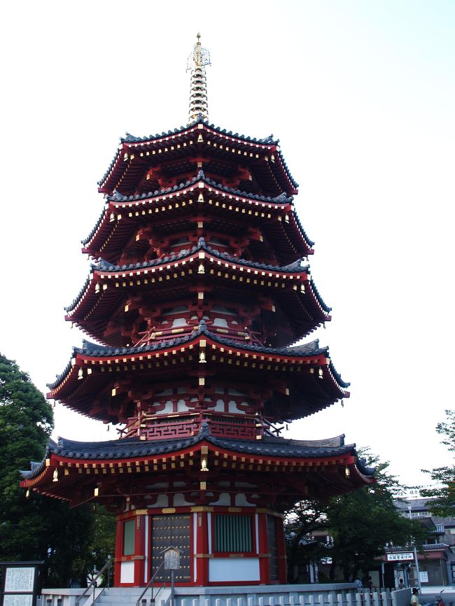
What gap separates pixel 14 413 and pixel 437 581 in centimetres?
5316

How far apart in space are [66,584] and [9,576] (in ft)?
46.1

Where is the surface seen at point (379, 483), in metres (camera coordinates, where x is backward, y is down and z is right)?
(-33.62, 11.01, 9.30)

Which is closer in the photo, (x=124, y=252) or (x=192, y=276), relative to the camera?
(x=192, y=276)

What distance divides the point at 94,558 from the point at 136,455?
20.3 metres

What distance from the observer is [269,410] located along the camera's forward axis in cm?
2173

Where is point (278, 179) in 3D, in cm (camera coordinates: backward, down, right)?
(-2581, -579, 238)

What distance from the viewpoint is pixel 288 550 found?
2953cm

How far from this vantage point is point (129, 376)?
19.7m

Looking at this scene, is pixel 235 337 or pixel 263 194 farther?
pixel 263 194

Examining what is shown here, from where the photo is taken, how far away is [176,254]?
2103 cm

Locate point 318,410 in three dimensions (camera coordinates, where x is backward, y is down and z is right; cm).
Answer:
(-2384, 465, 396)

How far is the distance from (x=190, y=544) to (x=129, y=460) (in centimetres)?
345

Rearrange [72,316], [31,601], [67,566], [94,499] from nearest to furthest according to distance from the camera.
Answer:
[31,601]
[94,499]
[72,316]
[67,566]

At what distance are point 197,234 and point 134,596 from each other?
13123 millimetres

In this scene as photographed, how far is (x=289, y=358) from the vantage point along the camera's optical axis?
1903 centimetres

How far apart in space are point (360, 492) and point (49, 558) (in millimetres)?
16641

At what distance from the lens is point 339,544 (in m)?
29.0

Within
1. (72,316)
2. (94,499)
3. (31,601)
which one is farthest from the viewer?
(72,316)

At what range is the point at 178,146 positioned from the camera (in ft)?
76.5

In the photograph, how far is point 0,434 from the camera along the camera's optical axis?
2752cm

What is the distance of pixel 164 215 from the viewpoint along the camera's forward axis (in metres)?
22.5

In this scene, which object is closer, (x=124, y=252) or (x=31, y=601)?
(x=31, y=601)
